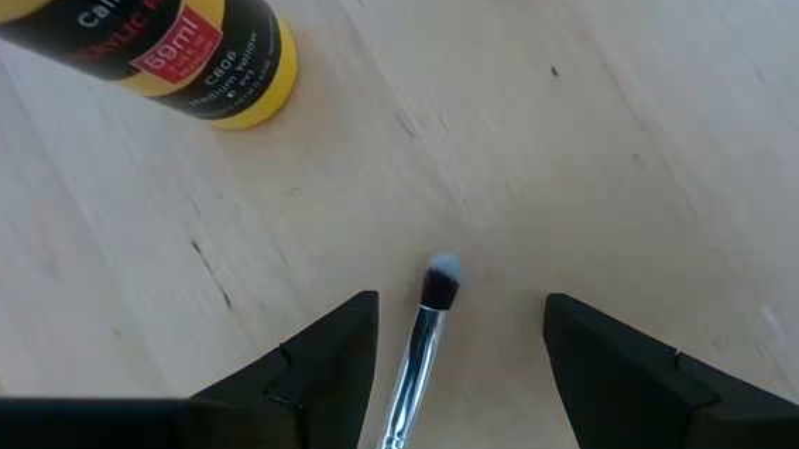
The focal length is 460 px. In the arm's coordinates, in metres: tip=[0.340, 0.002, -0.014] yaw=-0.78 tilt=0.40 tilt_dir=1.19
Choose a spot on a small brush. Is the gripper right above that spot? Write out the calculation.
Small brush: at (415, 377)
Spot straight below the gripper: (461, 311)
Gap right in the picture ~ -0.010 m
Gap up in the picture ~ -0.014 m
Picture right, in the arm's axes = (cos(yaw), sin(yaw)) = (cos(-0.78), sin(-0.78)) = (0.711, -0.703)
Picture up, in the arm's axes = (-sin(yaw), cos(yaw)) = (0.703, 0.711)
Move = gap right * picture right + gap up * picture up = -0.010 * (0.711, -0.703) + (-0.014) * (0.703, 0.711) = (-0.017, -0.003) m
Target = tip + move = (0.340, 0.002) + (-0.017, -0.003) = (0.323, -0.001) m
Length of the move = sqrt((-0.017)**2 + (-0.003)**2) = 0.017 m
Lined up (within 0.02 m)? 0.017 < 0.02, so yes
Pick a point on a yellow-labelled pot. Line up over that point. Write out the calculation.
Yellow-labelled pot: at (161, 40)
Spot straight below the gripper: (461, 311)
Gap right in the picture ~ -0.045 m
Gap up in the picture ~ 0.050 m
Picture right, in the arm's axes = (cos(yaw), sin(yaw)) = (cos(-0.78), sin(-0.78)) = (0.711, -0.703)
Picture up, in the arm's axes = (-sin(yaw), cos(yaw)) = (0.703, 0.711)
Move = gap right * picture right + gap up * picture up = -0.045 * (0.711, -0.703) + 0.050 * (0.703, 0.711) = (0.003, 0.067) m
Target = tip + move = (0.340, 0.002) + (0.003, 0.067) = (0.343, 0.069) m
Length of the move = sqrt(0.003**2 + 0.067**2) = 0.067 m
Lined up before the move (within 0.02 m)? 0.067 >= 0.02, so no
